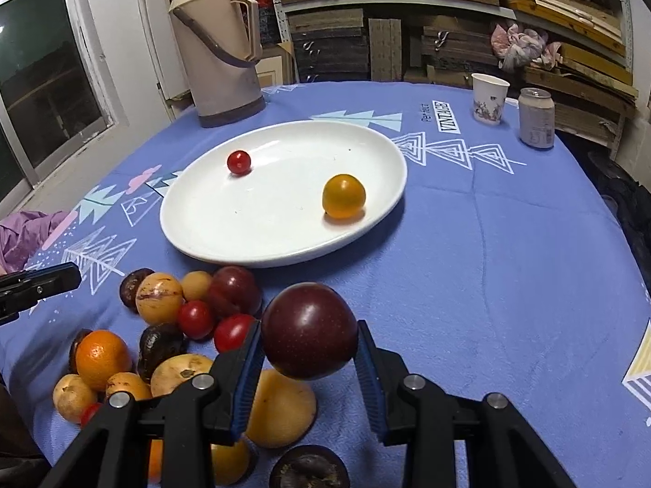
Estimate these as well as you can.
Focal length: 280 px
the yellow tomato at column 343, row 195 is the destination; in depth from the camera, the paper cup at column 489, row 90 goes closer
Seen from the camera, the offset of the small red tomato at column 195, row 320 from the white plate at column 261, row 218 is 3.4 centimetres left, 8.2 centimetres down and 8.6 centimetres back.
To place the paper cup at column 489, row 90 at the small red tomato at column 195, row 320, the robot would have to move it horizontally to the left in the image.
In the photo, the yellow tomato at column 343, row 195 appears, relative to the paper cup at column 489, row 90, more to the left.
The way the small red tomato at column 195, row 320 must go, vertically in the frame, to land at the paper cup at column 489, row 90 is up.
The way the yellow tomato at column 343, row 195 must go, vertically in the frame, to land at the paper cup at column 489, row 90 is up.
